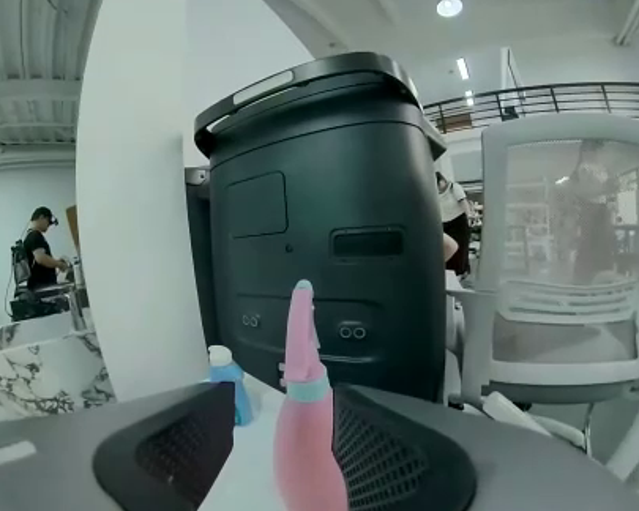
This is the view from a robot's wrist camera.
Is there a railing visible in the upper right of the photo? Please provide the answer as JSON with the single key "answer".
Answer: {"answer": "yes"}
Say how far the tall black bin @ (x=317, y=238) is from the point at (x=218, y=119).
Answer: 0.319 m
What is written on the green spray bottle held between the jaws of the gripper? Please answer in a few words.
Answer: The bottle is pink, not green.
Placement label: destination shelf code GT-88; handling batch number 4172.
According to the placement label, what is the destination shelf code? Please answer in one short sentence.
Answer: The destination shelf code is GT-88.
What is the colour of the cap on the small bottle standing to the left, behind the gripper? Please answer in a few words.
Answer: White.
